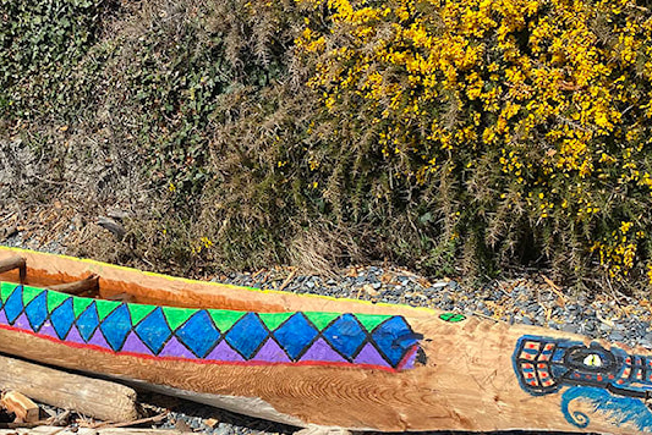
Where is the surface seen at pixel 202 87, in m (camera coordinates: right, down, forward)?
(-0.92, -0.97, 6.22)

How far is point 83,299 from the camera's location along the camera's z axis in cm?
408

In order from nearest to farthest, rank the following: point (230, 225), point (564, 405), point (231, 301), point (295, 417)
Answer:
point (564, 405) → point (295, 417) → point (231, 301) → point (230, 225)

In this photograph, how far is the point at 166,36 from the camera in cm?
650

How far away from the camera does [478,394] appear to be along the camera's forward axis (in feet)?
10.3

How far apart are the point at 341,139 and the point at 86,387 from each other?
2.23 metres

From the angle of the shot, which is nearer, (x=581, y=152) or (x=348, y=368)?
(x=348, y=368)

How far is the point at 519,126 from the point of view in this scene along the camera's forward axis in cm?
479

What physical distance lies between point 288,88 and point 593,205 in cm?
214

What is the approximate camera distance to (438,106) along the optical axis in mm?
4982

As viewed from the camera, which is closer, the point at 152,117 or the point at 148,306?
the point at 148,306

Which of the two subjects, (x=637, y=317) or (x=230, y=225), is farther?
(x=230, y=225)

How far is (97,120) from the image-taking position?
6.81 m

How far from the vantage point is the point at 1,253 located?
208 inches

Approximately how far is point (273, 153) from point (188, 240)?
2.96ft

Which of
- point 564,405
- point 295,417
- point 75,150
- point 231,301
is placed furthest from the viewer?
point 75,150

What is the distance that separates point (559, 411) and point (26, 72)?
6.13 meters

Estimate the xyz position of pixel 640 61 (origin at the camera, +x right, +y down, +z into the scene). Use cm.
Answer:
(162, -80, 466)

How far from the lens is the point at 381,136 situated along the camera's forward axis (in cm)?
512

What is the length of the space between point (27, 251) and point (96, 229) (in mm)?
847

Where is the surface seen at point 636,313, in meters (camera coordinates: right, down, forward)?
(1.62, 0.51, 4.60)

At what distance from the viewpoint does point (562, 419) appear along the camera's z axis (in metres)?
2.98

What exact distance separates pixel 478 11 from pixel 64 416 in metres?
3.22
